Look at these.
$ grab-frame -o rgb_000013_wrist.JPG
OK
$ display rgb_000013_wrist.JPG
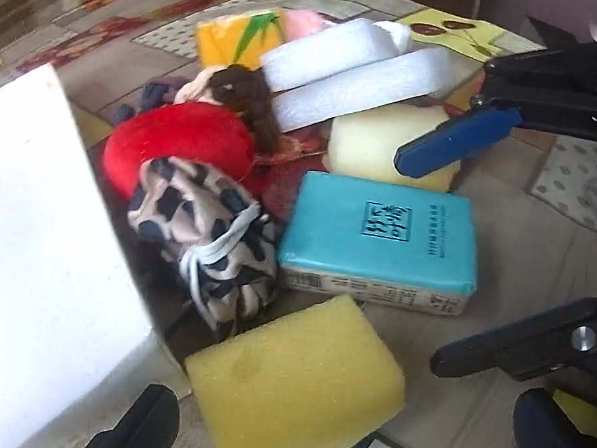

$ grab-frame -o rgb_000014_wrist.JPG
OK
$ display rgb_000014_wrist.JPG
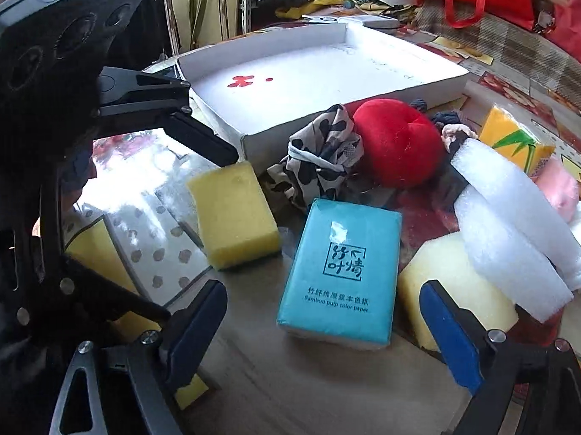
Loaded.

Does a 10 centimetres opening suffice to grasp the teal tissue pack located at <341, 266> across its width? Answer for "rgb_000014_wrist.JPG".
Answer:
Yes
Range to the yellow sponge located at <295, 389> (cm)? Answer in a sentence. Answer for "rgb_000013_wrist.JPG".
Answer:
Relative to the camera, the yellow sponge located at <295, 389> sits at a depth of 12.2 centimetres.
